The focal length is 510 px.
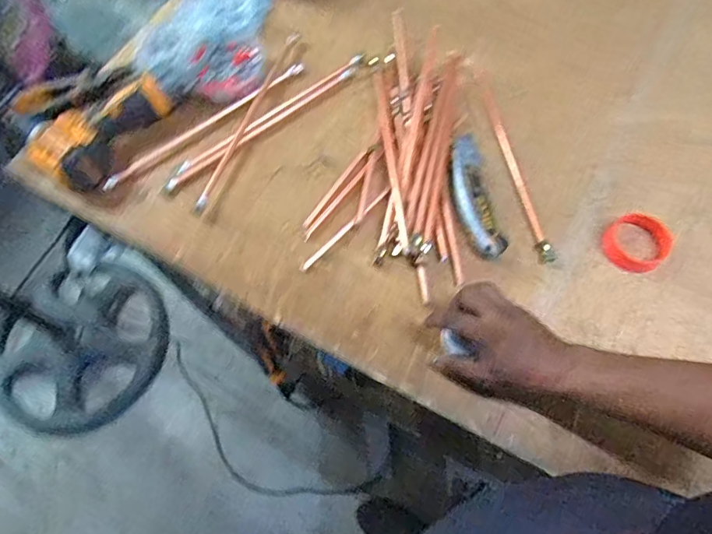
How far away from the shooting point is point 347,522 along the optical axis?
1.208 meters

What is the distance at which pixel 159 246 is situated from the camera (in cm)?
60.8

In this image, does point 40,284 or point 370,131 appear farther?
point 40,284

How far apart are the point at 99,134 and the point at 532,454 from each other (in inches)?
24.21

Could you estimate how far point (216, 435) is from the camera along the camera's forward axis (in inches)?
50.79

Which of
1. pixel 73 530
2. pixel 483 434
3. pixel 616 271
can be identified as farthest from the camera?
pixel 73 530

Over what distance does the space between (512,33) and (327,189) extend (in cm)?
37.1

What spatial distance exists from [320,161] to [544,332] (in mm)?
350

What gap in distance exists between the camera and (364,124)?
661 millimetres

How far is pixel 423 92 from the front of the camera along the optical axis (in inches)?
26.54

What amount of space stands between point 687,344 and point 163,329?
1210mm

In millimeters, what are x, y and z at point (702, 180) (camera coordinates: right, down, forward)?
(430, -107, 633)

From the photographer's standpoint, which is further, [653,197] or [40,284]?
[40,284]

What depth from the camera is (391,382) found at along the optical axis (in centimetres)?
54.8

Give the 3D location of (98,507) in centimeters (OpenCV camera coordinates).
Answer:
(-62.3, 58.1, 123.3)

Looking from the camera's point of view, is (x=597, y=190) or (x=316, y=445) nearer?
(x=597, y=190)

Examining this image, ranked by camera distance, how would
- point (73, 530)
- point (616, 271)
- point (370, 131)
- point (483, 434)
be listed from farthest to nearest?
point (73, 530) → point (370, 131) → point (616, 271) → point (483, 434)

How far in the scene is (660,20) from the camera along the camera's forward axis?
0.737 meters

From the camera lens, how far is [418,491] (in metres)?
1.204

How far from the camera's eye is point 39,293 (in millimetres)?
1323

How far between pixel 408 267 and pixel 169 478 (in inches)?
39.04

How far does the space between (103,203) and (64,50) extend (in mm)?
1172

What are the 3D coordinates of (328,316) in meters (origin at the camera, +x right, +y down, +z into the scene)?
(-0.031, 0.055, 0.572)
